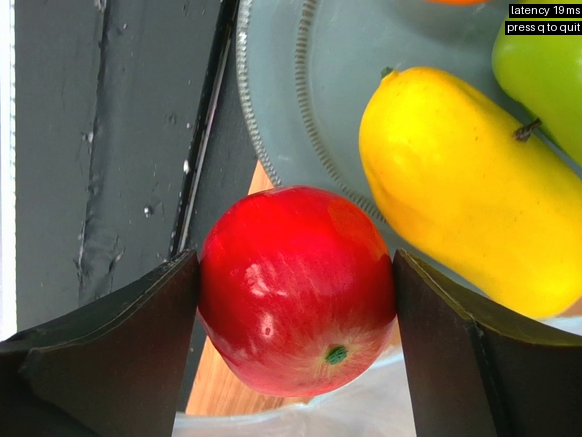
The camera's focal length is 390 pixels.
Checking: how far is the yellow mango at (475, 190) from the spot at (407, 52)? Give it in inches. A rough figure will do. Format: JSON {"estimate_in": 3}
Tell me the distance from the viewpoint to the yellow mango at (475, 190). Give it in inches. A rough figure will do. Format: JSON {"estimate_in": 6}
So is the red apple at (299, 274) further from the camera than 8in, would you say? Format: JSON {"estimate": false}
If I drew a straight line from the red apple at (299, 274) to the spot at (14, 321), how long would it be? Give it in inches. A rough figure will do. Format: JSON {"estimate_in": 12}
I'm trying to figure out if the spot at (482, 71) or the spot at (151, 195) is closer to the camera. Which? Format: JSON {"estimate": "spot at (482, 71)"}
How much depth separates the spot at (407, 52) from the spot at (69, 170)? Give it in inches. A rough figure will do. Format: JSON {"estimate_in": 3}
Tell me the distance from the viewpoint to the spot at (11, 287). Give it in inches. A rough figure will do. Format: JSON {"estimate_in": 12}
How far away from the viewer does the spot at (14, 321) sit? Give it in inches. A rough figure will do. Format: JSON {"estimate_in": 13}
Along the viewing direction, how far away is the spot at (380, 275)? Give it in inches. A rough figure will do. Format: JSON {"estimate_in": 5}
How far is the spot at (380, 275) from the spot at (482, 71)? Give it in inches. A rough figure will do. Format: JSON {"estimate_in": 4}
